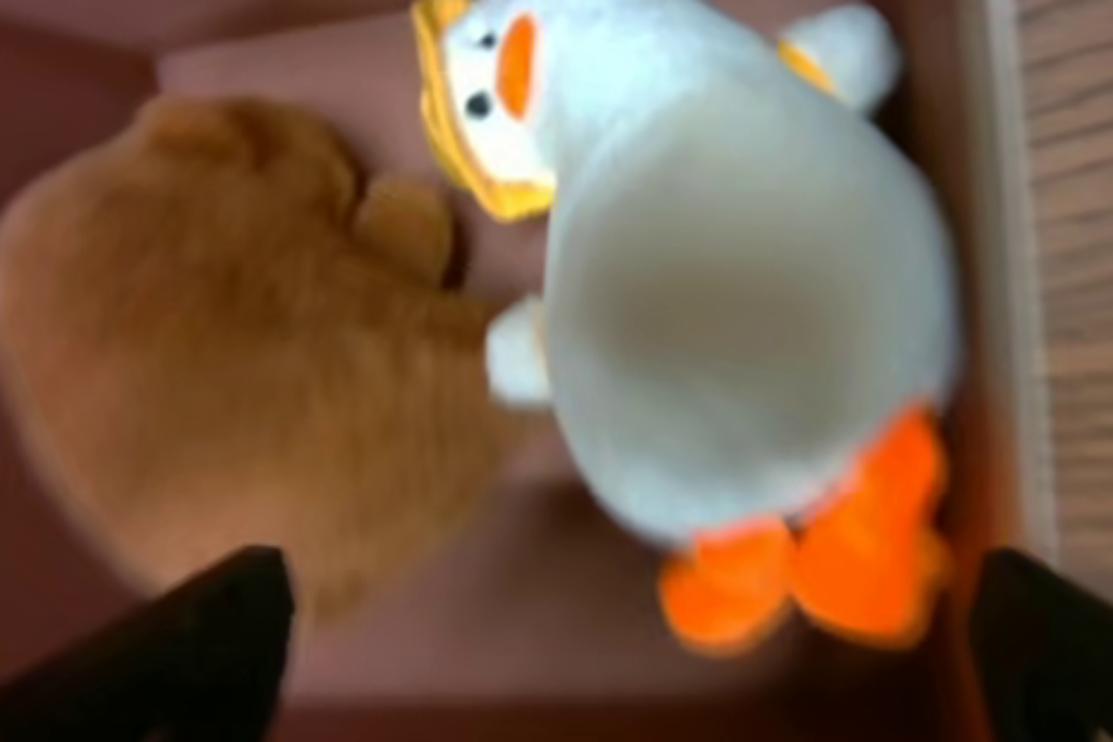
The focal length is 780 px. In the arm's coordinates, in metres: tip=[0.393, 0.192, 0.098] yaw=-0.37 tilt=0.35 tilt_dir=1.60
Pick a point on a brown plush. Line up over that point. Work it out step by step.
Brown plush: at (233, 345)
Going straight down, the gripper lands at: (649, 489)
Gap right in the image ≈ -0.069 m
Gap up in the image ≈ 0.024 m
Image right, in the arm's axes = (cos(yaw), sin(yaw)) = (cos(-0.37), sin(-0.37)) = (0.932, -0.362)
Image up, in the arm's axes = (-sin(yaw), cos(yaw)) = (0.362, 0.932)
Move = gap right * image right + gap up * image up = -0.069 * (0.932, -0.362) + 0.024 * (0.362, 0.932) = (-0.056, 0.047) m
Goal = tip + move = (0.393, 0.192) + (-0.056, 0.047) = (0.337, 0.239) m
Length of the move = sqrt((-0.056)^2 + 0.047^2) = 0.073 m
Already lined up (within 0.02 m)? 0.073 >= 0.02, so no
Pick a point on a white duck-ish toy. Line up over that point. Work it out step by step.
White duck-ish toy: at (733, 345)
Going straight down, the gripper lands at: (649, 489)
Gap right in the image ≈ 0.014 m
Gap up in the image ≈ 0.026 m
Image right, in the arm's axes = (cos(yaw), sin(yaw)) = (cos(-0.37), sin(-0.37)) = (0.932, -0.362)
Image up, in the arm's axes = (-sin(yaw), cos(yaw)) = (0.362, 0.932)
Move = gap right * image right + gap up * image up = 0.014 * (0.932, -0.362) + 0.026 * (0.362, 0.932) = (0.022, 0.019) m
Goal = tip + move = (0.393, 0.192) + (0.022, 0.019) = (0.415, 0.211) m
Length of the move = sqrt(0.022^2 + 0.019^2) = 0.029 m
Already lined up (within 0.02 m)? 0.029 >= 0.02, so no
